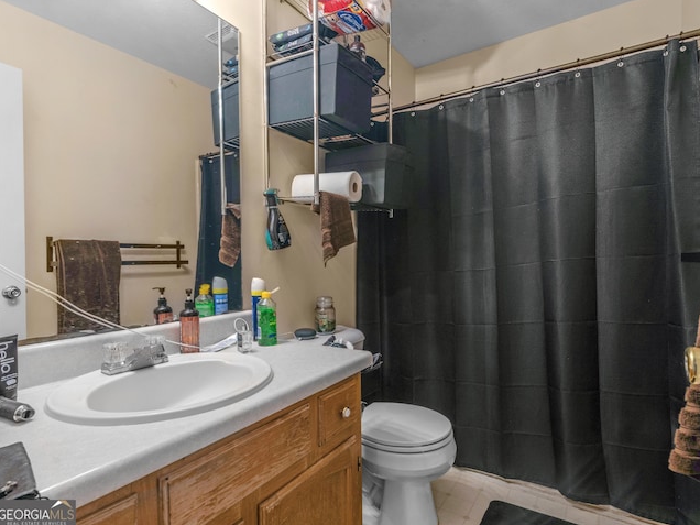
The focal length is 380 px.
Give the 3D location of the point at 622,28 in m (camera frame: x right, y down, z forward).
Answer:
(1.33, -1.14, 1.84)

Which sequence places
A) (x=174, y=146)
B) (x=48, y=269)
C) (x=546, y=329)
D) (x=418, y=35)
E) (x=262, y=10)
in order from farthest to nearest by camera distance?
1. (x=418, y=35)
2. (x=546, y=329)
3. (x=262, y=10)
4. (x=174, y=146)
5. (x=48, y=269)

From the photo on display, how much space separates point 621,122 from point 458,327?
112 cm

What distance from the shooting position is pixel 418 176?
77.8 inches

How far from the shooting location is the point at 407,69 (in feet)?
7.62

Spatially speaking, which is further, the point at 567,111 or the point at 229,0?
the point at 567,111

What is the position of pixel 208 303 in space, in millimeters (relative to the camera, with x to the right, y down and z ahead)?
(-483, 139, 1287)

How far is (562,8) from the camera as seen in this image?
1.86 metres

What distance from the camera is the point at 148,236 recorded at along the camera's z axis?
1111mm

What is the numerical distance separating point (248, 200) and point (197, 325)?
504 mm

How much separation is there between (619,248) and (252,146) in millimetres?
1524

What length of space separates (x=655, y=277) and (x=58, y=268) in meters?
2.02

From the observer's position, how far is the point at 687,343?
4.56 ft

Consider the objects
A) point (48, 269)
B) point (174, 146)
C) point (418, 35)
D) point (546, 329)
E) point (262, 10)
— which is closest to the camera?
point (48, 269)

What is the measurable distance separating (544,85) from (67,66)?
176 centimetres

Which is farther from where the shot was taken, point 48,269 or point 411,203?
point 411,203

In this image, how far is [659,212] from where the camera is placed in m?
1.50

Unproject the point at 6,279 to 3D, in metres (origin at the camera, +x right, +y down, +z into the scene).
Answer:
(-0.77, 0.04, 0.84)

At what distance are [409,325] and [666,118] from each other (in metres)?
1.38

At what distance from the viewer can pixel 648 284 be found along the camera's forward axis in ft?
4.98

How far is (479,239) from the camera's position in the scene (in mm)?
1843

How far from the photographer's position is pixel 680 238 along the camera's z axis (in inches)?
55.4

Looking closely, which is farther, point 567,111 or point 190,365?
point 567,111
